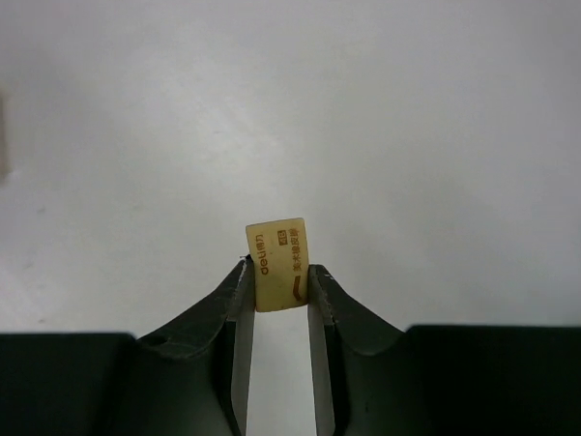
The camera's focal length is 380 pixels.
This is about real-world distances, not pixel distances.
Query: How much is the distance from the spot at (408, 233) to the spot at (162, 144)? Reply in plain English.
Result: Best guess: 18.3 cm.
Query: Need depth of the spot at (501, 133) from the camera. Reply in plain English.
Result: About 30.4 cm.
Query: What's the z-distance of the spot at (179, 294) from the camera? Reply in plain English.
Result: Approximately 24.3 cm.
